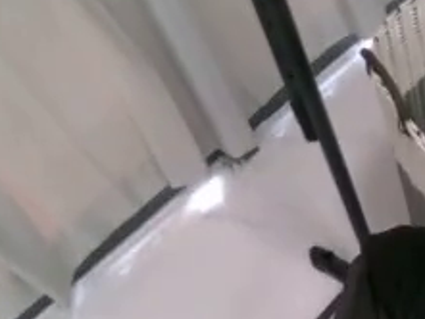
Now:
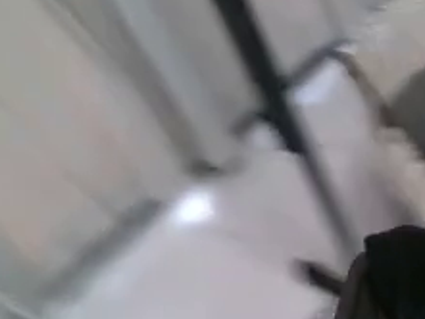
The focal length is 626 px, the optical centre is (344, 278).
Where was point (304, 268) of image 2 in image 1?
[318, 254]
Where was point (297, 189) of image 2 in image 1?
[311, 179]
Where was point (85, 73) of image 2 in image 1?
[113, 64]
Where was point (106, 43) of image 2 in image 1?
[135, 35]
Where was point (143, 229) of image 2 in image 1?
[165, 215]
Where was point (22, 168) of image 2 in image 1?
[51, 153]
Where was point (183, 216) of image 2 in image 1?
[204, 202]
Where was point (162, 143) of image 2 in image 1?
[184, 132]
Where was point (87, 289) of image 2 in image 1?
[108, 271]
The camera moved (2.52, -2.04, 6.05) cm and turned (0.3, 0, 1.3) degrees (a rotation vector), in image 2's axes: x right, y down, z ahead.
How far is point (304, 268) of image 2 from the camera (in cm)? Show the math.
Same point in image 1: (318, 254)
Lens distortion: small
Corrected for the turn = (318, 254) rotated by (-0.3, 0, -1.3) degrees = (318, 258)
Shift in x = 318 − 304 = 14 px
Pixels from centre = 318 − 344 = -26 px
Depth = (focal length × move right − pixels from centre × move ahead) / shift = (626 × 2.52 − (-26) × 6.05) / 14 = (1577.52 − (-157.3)) / 14 = 1734.82 / 14 = 123.9 cm
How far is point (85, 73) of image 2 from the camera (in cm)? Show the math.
Same point in image 1: (113, 64)
Lens distortion: small
Corrected for the turn = (113, 64) rotated by (-0.3, 0, -1.3) degrees = (109, 73)
Shift in x = 109 − 85 = 24 px
Pixels from centre = 109 − 344 = -235 px
Depth = (focal length × move right − pixels from centre × move ahead) / shift = (626 × 2.52 − (-235) × 6.05) / 24 = (1577.52 − (-1421.75)) / 24 = 2999.27 / 24 = 125.0 cm
